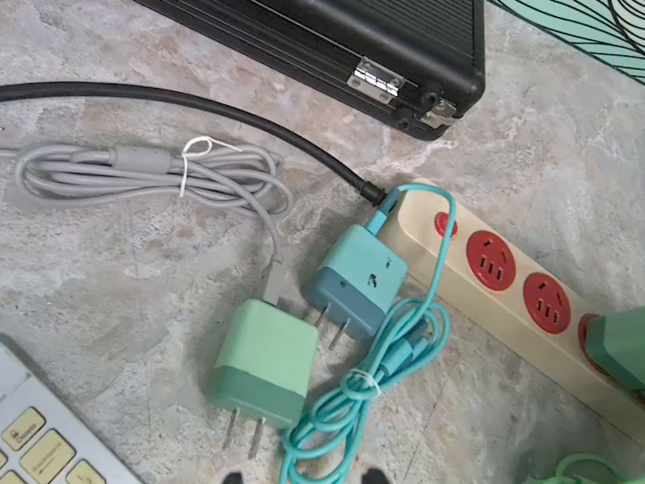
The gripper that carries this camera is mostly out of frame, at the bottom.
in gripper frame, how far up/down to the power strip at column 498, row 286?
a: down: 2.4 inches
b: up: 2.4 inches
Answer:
a
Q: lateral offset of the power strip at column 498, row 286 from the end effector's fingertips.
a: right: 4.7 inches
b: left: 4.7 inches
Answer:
a
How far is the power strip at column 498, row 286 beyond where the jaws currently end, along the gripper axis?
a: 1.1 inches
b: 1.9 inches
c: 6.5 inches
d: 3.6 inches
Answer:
c
